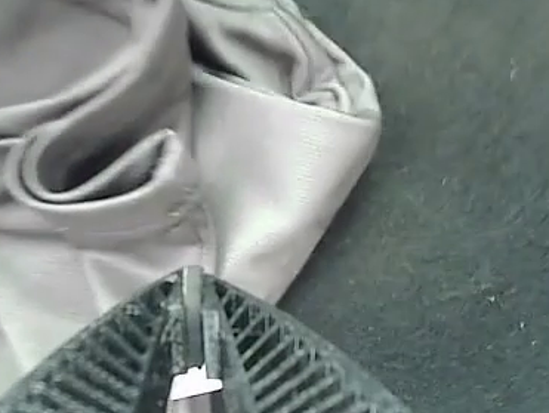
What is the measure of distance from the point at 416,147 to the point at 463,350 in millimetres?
65

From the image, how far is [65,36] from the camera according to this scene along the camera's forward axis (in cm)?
19.3

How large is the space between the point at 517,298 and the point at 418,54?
0.268 ft

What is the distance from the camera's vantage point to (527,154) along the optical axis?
0.21 metres

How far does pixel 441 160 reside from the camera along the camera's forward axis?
20.6 centimetres

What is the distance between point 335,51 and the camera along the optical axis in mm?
196

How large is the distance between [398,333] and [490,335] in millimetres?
29

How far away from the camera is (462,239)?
21.0cm

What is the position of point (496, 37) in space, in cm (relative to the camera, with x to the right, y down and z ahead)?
(6.6, -5.0, 20.2)

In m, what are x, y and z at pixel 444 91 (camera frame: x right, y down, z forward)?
(0.051, -0.035, 0.202)

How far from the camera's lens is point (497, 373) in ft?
0.70

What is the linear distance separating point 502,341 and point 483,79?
0.267 ft

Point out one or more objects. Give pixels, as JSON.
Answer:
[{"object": "bunched grey shirt", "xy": [24, 73]}]

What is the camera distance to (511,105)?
0.20 meters

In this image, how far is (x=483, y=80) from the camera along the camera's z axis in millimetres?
203
